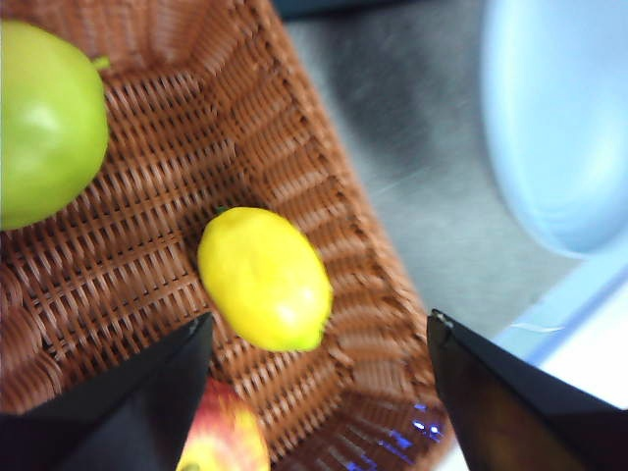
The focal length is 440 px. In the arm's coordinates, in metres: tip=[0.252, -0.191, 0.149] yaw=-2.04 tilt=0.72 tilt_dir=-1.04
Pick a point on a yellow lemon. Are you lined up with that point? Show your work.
Yellow lemon: pixel (266, 278)
Spot straight below the gripper: (245, 331)
Gap right in the image: about 0.005 m
Gap up in the image: about 0.023 m
Image right, in the arm's axes = (cos(yaw), sin(yaw)) = (cos(-2.04), sin(-2.04)) = (-0.452, -0.892)
Image up, in the arm's axes = (-sin(yaw), cos(yaw)) = (0.892, -0.452)
Move = gap right * image right + gap up * image up = 0.005 * (-0.452, -0.892) + 0.023 * (0.892, -0.452) = (0.018, -0.015) m
Target = tip + move = (0.252, -0.191) + (0.018, -0.015) = (0.270, -0.206) m
Length of the move = sqrt(0.018^2 + (-0.015)^2) = 0.023 m
Lined up (within 0.02 m)? 0.023 >= 0.02, so no
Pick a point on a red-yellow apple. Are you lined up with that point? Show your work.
Red-yellow apple: pixel (227, 432)
Spot straight below the gripper: (245, 331)
Gap right in the image: about -0.012 m
Gap up in the image: about -0.039 m
Image right, in the arm's axes = (cos(yaw), sin(yaw)) = (cos(-2.04), sin(-2.04)) = (-0.452, -0.892)
Image up, in the arm's axes = (-sin(yaw), cos(yaw)) = (0.892, -0.452)
Move = gap right * image right + gap up * image up = -0.012 * (-0.452, -0.892) + (-0.039) * (0.892, -0.452) = (-0.029, 0.028) m
Target = tip + move = (0.252, -0.191) + (-0.029, 0.028) = (0.223, -0.163) m
Length of the move = sqrt((-0.029)^2 + 0.028^2) = 0.040 m
Lined up (within 0.02 m)? 0.040 >= 0.02, so no
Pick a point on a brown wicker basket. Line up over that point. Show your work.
Brown wicker basket: pixel (158, 147)
Spot straight below the gripper: (245, 331)
Gap right in the image: about -0.041 m
Gap up in the image: about 0.099 m
Image right, in the arm's axes = (cos(yaw), sin(yaw)) = (cos(-2.04), sin(-2.04)) = (-0.452, -0.892)
Image up, in the arm's axes = (-sin(yaw), cos(yaw)) = (0.892, -0.452)
Move = gap right * image right + gap up * image up = -0.041 * (-0.452, -0.892) + 0.099 * (0.892, -0.452) = (0.107, -0.008) m
Target = tip + move = (0.252, -0.191) + (0.107, -0.008) = (0.359, -0.199) m
Length of the move = sqrt(0.107^2 + (-0.008)^2) = 0.107 m
Lined up before the move (within 0.02 m)? 0.107 >= 0.02, so no
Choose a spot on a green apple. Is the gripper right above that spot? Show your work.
Green apple: pixel (44, 122)
Spot straight below the gripper: (245, 331)
Gap right in the image: about -0.085 m
Gap up in the image: about 0.075 m
Image right, in the arm's axes = (cos(yaw), sin(yaw)) = (cos(-2.04), sin(-2.04)) = (-0.452, -0.892)
Image up, in the arm's axes = (-sin(yaw), cos(yaw)) = (0.892, -0.452)
Move = gap right * image right + gap up * image up = -0.085 * (-0.452, -0.892) + 0.075 * (0.892, -0.452) = (0.105, 0.042) m
Target = tip + move = (0.252, -0.191) + (0.105, 0.042) = (0.357, -0.149) m
Length of the move = sqrt(0.105^2 + 0.042^2) = 0.113 m
Lined up (within 0.02 m)? 0.113 >= 0.02, so no
